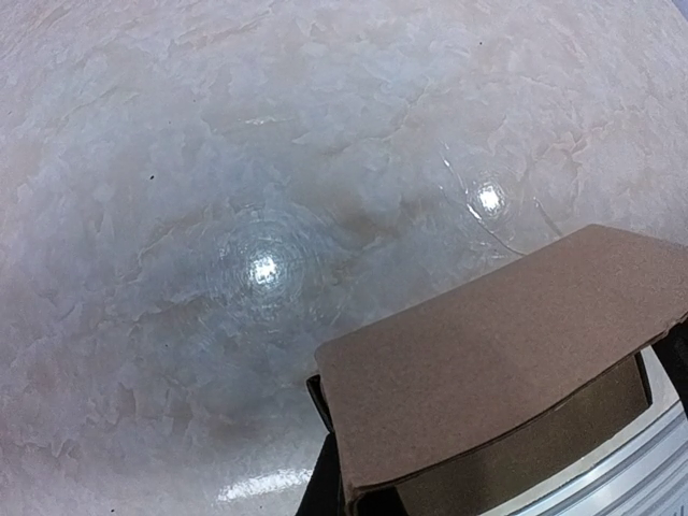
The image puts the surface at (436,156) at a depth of 226 mm.
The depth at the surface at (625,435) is 193 mm.
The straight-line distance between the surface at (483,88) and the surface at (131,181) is 247 mm.
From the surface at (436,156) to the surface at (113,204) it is 208 mm.
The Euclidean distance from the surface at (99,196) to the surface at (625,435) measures 393 mm.
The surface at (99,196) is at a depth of 212 mm.
